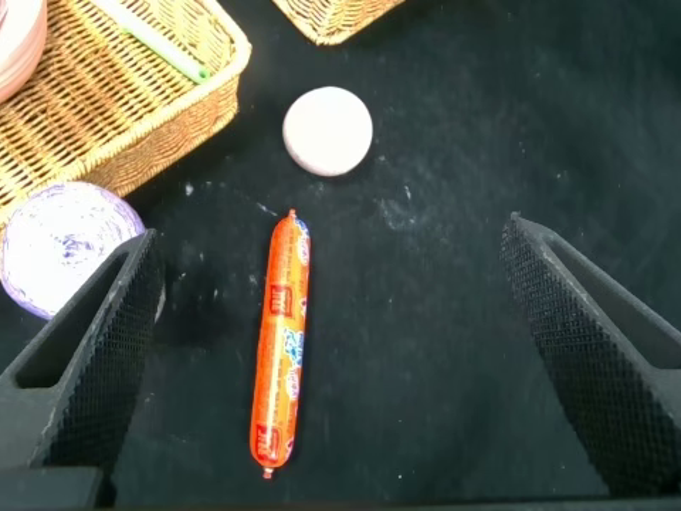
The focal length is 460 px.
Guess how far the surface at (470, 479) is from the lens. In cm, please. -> roughly 33.7cm
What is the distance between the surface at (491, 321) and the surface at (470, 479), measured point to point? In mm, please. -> roughly 119mm
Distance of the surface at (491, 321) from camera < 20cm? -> no
